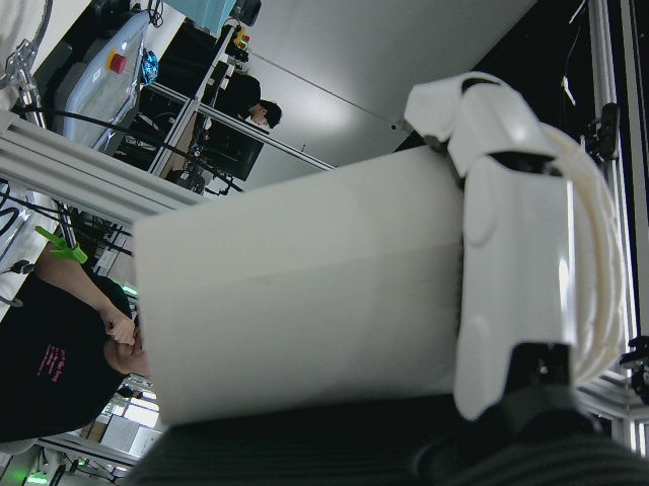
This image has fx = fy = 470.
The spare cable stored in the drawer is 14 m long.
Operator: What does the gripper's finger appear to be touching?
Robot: It appears to be touching a large, plain white object with flat sides.
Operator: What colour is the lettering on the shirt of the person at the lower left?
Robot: Pink
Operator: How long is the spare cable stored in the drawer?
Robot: 14 m
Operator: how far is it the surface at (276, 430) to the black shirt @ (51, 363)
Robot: 137.2 centimeters.
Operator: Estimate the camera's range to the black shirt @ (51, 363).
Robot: 125.1 centimeters.
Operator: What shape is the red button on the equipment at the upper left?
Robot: Round
